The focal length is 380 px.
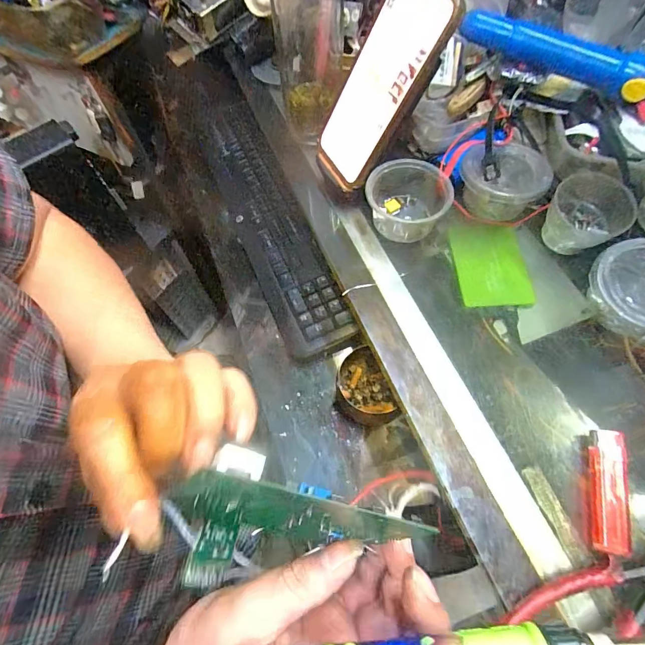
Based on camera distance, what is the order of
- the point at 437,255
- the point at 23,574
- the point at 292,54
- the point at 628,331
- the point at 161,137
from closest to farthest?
the point at 23,574 < the point at 628,331 < the point at 437,255 < the point at 292,54 < the point at 161,137

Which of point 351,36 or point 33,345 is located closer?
point 33,345

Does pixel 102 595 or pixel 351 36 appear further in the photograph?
pixel 351 36

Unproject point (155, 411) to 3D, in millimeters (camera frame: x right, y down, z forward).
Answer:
(-70, 38, 162)

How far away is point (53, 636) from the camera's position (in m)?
0.25

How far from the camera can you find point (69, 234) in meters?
0.35

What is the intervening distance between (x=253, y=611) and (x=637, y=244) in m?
0.37

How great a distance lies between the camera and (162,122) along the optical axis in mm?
644

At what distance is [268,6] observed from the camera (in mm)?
438

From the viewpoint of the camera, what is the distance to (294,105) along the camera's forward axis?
0.43 meters

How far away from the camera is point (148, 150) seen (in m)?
0.70

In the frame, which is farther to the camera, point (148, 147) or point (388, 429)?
point (148, 147)

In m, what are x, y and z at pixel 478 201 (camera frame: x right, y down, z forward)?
(0.155, -0.120, 0.382)

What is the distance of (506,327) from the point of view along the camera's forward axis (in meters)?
0.37

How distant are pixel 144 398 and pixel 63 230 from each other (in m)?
0.28

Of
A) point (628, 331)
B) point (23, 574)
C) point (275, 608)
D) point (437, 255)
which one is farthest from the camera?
point (437, 255)

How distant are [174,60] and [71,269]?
40.4cm

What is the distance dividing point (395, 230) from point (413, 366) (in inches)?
5.54

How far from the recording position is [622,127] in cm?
33.8

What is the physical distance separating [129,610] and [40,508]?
12.5cm

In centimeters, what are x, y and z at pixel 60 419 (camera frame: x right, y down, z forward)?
(-17.5, 6.5, 25.7)

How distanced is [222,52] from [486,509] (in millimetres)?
612

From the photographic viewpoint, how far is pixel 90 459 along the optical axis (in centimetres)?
15.7
